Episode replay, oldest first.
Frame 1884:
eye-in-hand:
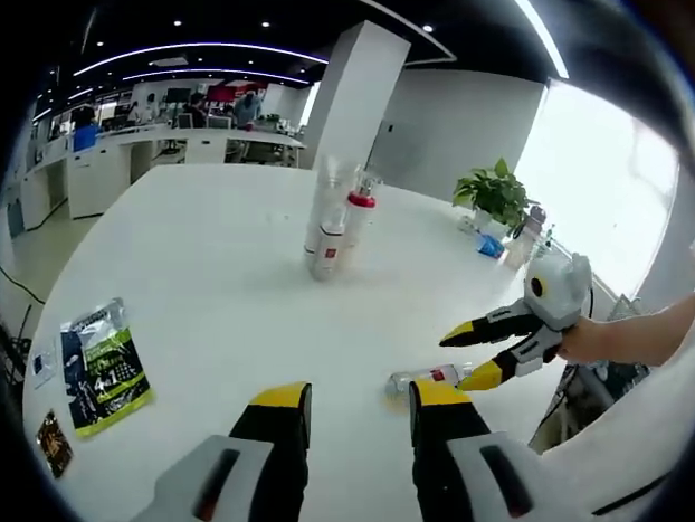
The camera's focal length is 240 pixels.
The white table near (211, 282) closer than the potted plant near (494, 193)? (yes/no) Yes
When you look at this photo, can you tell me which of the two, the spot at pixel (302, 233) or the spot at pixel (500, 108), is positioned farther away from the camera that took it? spot at pixel (500, 108)
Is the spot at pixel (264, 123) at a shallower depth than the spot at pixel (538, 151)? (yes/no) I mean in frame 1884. No
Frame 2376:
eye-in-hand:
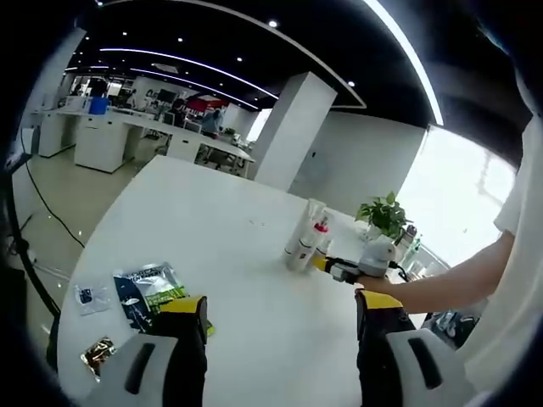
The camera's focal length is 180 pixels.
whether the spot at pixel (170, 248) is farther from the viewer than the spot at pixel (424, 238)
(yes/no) No
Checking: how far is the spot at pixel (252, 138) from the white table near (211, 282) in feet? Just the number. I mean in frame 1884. 7.5
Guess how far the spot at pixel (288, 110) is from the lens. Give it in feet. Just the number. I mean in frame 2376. 7.9
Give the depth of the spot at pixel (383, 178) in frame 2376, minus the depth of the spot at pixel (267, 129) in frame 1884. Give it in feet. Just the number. -2.1
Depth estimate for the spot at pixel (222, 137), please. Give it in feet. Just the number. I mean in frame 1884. 5.6
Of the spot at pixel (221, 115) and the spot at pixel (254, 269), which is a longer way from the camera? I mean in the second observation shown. spot at pixel (221, 115)
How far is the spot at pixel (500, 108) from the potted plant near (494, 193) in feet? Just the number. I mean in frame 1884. 6.7
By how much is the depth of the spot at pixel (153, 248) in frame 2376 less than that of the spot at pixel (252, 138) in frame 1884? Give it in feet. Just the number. 5.6
